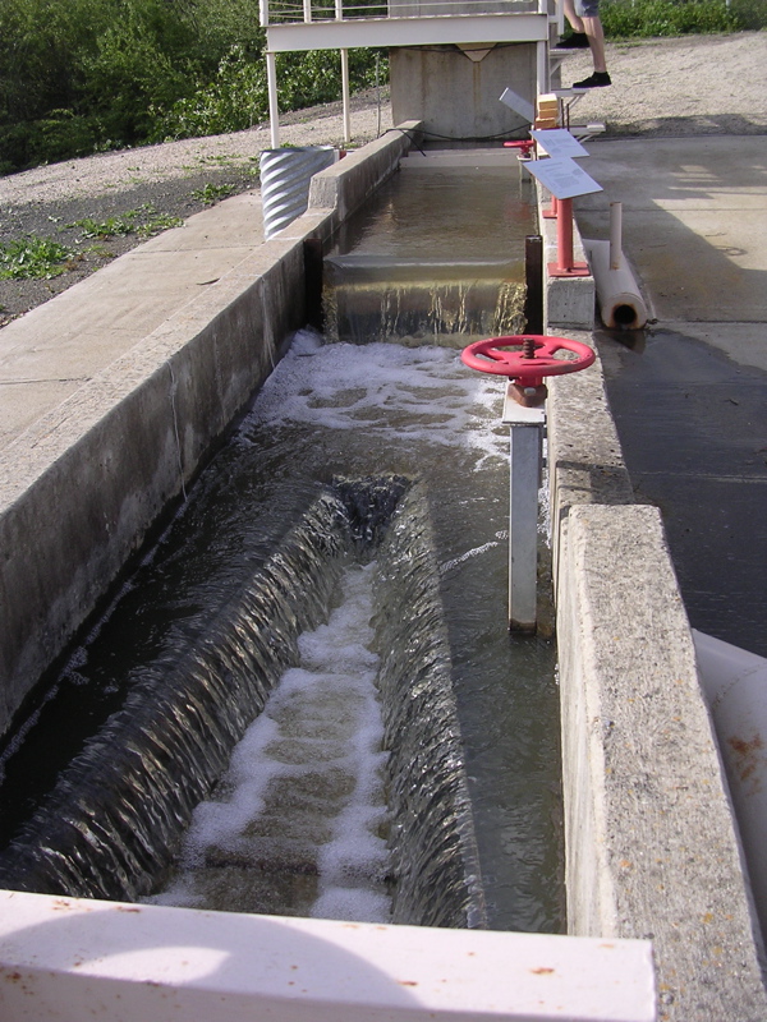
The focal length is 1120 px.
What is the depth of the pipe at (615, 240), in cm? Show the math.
Edge pixels: (616, 201), (615, 270)
Real span ≈ 25.7 cm
Span in the image = √((616 − 615)² + (270 − 201)²) = 69 px
Distance = focal length × real span ÷ span in the image = 1120 × 25.7 ÷ 69 = 417.2 cm
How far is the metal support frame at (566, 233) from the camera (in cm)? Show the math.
Edge pixels: (567, 198), (569, 277)
Real span ≈ 25.3 cm
Span in the image = √((569 − 567)² + (277 − 198)²) = 79 px
Distance = focal length × real span ÷ span in the image = 1120 × 25.3 ÷ 79 = 358.7 cm
